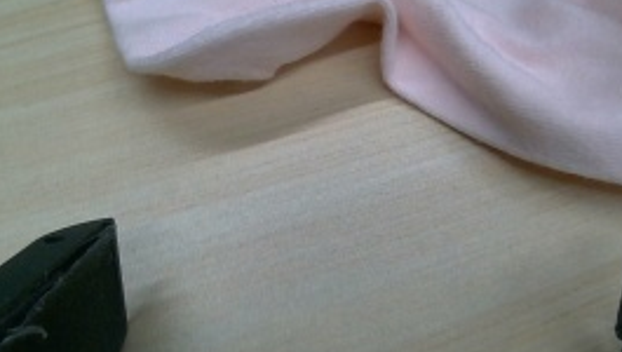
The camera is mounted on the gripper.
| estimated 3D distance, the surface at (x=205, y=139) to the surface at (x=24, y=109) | 1.7 inches. |
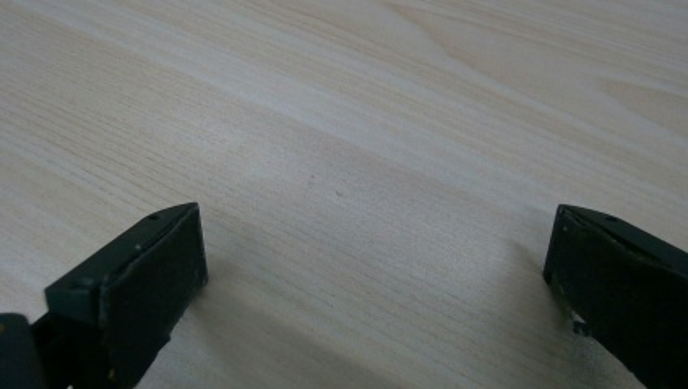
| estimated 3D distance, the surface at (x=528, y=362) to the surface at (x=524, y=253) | 1.1 inches. |
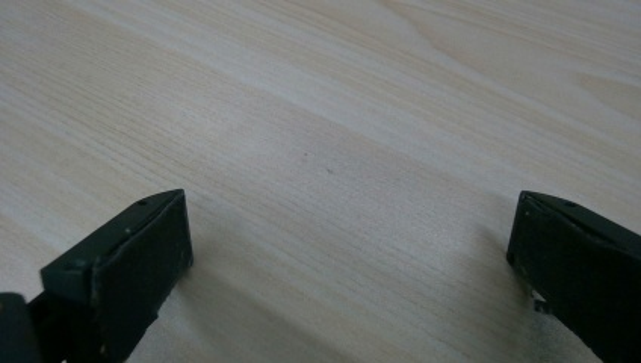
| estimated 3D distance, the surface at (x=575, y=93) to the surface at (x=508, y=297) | 3.4 inches. |
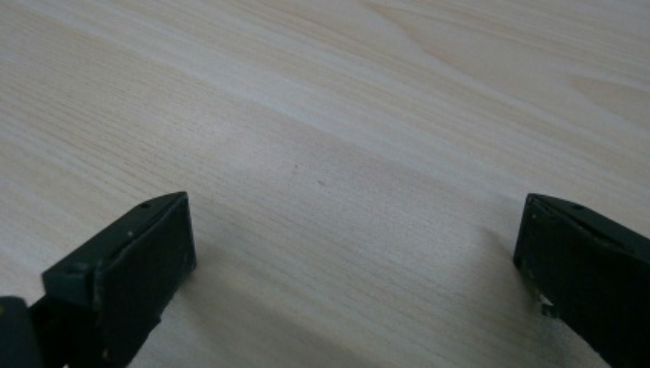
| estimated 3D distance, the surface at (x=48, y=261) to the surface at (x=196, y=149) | 2.2 inches. |
